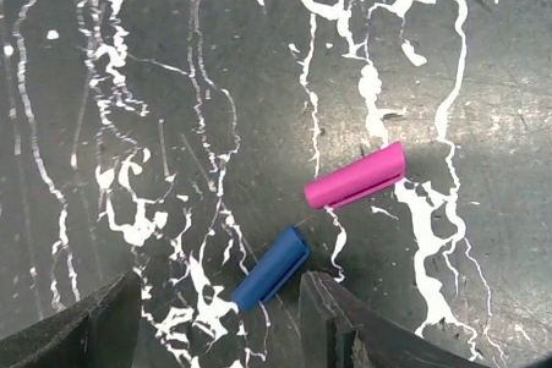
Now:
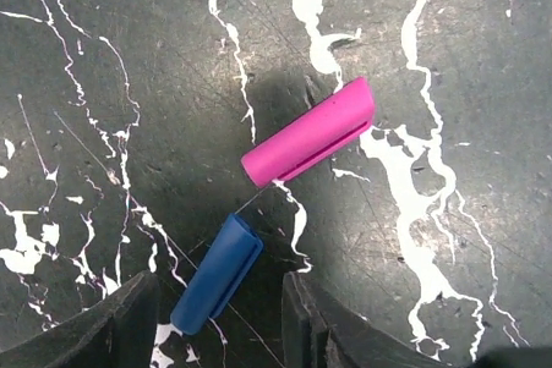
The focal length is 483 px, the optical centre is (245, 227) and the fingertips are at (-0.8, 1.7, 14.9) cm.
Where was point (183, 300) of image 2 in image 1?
[242, 285]
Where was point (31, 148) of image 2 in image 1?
[160, 157]
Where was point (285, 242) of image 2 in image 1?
[327, 255]
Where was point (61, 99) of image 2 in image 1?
[188, 127]
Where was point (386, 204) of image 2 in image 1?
[407, 239]
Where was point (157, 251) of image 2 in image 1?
[232, 245]
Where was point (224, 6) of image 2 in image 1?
[311, 80]
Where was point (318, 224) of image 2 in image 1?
[354, 246]
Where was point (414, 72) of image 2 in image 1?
[442, 144]
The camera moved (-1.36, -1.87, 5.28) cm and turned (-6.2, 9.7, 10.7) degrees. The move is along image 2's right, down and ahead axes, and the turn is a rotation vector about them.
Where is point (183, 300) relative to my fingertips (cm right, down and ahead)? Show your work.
In image 1: (242, 285)
Lens distortion: small
With the camera's turn undone = (242, 285) rotated by (6.2, -9.7, -10.7) degrees = (166, 240)
Shift in y = 240 - 300 = -60 px
Pixels from centre = 240 - 227 = 13 px
Depth = (focal length * move down - pixels from centre * move ahead) / shift = (483 * (-1.87) - 13 * 5.28) / (-60) = (-903.21 - 68.64) / (-60) = -971.85 / (-60) = 16.2 cm
Right of the camera = (x - centre x) * depth / focal length = (183 - 245) * 16.2 / 483 = -2.1 cm
Down from the camera = (y - centre y) * depth / focal length = (300 - 227) * 16.2 / 483 = 2.4 cm
From the fingertips = (right, down, depth) - fingertips = (-2.1, 2.4, 16.2) - (-0.8, 1.7, 14.9) = (-1.3, 0.7, 1.3) cm
Would closing now pinch that exact spot? maybe
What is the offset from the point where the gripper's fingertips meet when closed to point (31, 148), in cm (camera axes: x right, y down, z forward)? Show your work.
In image 1: (160, 157)
Lens distortion: small
With the camera's turn undone = (160, 157) rotated by (6.2, -9.7, -10.7) degrees = (52, 124)
Shift in y = 124 - 148 = -24 px
Pixels from centre = 124 - 227 = -103 px
Depth = (focal length * move down - pixels from centre * move ahead) / shift = (483 * (-1.87) - (-103) * 5.28) / (-24) = (-903.21 - (-543.84)) / (-24) = -359.37 / (-24) = 15.0 cm
Right of the camera = (x - centre x) * depth / focal length = (31 - 245) * 15.0 / 483 = -6.6 cm
Down from the camera = (y - centre y) * depth / focal length = (148 - 227) * 15.0 / 483 = -2.5 cm
From the fingertips = (right, down, depth) - fingertips = (-6.6, -2.5, 15.0) - (-0.8, 1.7, 14.9) = (-5.8, -4.2, 0.1) cm
Would closing now pinch that exact spot? no
